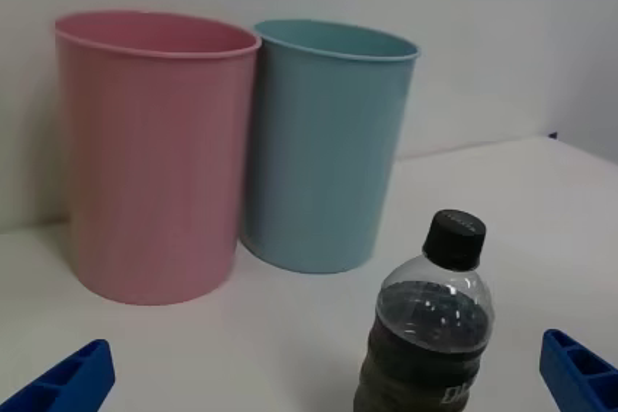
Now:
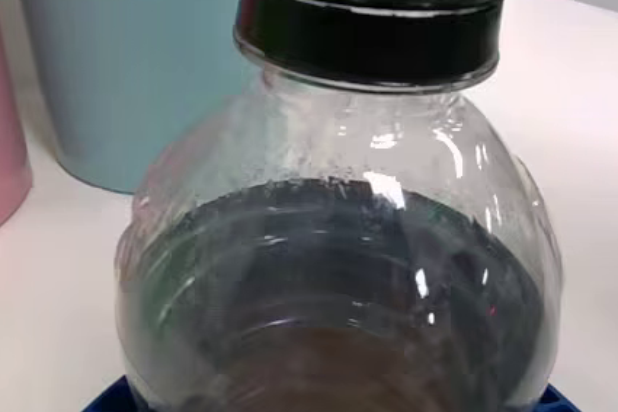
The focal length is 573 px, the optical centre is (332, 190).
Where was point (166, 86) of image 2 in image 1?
[325, 216]
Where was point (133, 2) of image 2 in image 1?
[318, 175]
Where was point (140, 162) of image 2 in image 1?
[301, 253]
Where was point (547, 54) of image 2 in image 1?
[550, 197]
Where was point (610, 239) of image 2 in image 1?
[563, 326]
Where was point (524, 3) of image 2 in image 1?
[541, 151]
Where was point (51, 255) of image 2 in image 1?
[257, 299]
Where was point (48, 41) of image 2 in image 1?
[266, 186]
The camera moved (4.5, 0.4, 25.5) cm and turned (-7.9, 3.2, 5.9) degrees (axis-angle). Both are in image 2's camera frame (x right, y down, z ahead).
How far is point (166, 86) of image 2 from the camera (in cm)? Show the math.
In image 1: (325, 216)
Lens distortion: small
Without the rotation = (325, 216) rotated by (7.9, -3.2, -5.9) degrees = (292, 139)
Parallax in x = 292 − 166 = 126 px
Pixels from centre = 292 − 332 = -40 px
Depth = (focal length × move right − pixels from centre × move ahead) / parallax = (573 × 4.5 − (-40) × 25.5) / 126 = (2578.5 − (-1020)) / 126 = 3598.5 / 126 = 28.6 cm
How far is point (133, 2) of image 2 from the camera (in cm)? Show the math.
In image 1: (318, 175)
Lens distortion: small
Without the rotation = (318, 175) rotated by (7.9, -3.2, -5.9) degrees = (280, 98)
Parallax in x = 280 − 133 = 147 px
Pixels from centre = 280 − 332 = -52 px
Depth = (focal length × move right − pixels from centre × move ahead) / parallax = (573 × 4.5 − (-52) × 25.5) / 147 = (2578.5 − (-1326)) / 147 = 3904.5 / 147 = 26.6 cm
